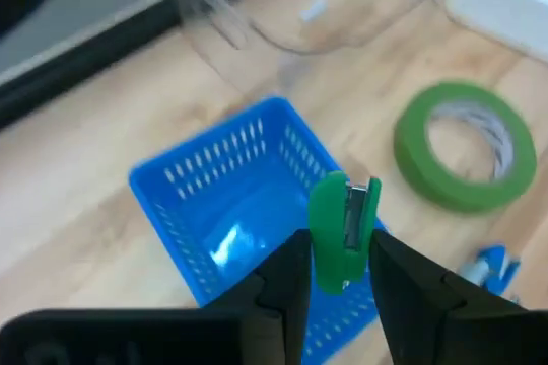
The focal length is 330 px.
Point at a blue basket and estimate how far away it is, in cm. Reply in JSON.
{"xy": [222, 189], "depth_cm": 25.1}
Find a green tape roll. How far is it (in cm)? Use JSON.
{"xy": [464, 196], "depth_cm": 25.7}
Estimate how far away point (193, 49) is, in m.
0.293
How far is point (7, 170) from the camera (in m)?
0.237
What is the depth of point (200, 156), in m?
0.218
